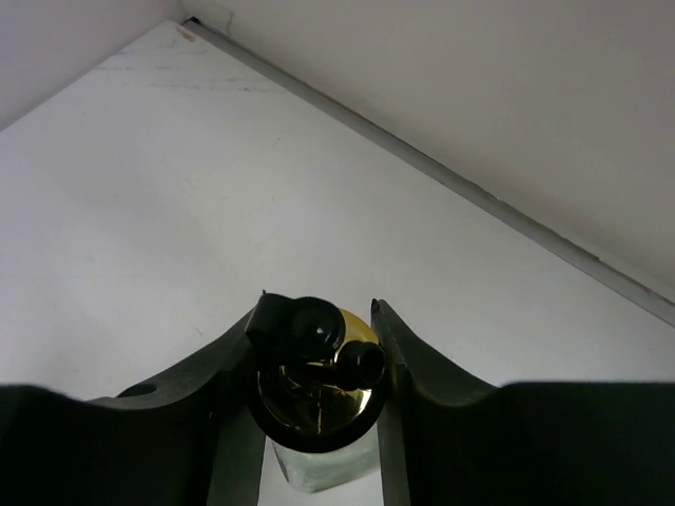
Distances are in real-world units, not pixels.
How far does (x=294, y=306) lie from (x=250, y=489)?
0.045 m

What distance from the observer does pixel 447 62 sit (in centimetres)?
35.2

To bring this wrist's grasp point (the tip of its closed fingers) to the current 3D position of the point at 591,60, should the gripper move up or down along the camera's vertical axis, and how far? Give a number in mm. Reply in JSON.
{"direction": "up", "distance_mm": 148}

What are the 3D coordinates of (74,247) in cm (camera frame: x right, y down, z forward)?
(-28.0, -0.9, 43.6)

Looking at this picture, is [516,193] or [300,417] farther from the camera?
[516,193]

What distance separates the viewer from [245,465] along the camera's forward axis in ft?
0.307

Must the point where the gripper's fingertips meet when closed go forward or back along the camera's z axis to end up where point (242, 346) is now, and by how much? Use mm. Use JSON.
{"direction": "back", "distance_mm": 49}

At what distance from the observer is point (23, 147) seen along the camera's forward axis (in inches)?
19.97

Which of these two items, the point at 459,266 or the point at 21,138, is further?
the point at 21,138

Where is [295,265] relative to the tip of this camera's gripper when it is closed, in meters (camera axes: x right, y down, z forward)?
(-0.037, -0.010, 0.258)

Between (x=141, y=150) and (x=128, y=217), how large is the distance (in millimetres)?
94

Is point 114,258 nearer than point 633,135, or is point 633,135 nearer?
point 633,135

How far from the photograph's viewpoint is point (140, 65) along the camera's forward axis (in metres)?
0.559

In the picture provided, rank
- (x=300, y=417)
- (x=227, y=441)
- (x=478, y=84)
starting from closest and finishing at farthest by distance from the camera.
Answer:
(x=227, y=441), (x=300, y=417), (x=478, y=84)

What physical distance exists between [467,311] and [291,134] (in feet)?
0.913

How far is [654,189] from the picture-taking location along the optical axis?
0.307 metres

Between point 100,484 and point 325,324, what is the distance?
6.7 cm

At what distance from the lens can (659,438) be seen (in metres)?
0.032

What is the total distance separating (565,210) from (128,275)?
42.7 cm

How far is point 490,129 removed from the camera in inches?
14.63

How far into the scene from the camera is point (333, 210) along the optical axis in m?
0.433

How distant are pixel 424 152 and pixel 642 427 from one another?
17.84 inches

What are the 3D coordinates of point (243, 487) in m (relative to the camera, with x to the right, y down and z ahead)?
(-0.021, 0.051, 0.091)

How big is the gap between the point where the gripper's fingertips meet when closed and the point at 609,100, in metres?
0.264

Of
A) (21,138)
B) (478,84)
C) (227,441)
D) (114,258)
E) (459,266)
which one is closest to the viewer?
(227,441)

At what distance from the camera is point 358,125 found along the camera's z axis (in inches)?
19.00

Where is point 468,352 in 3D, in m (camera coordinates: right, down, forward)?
(0.111, 0.083, 0.358)
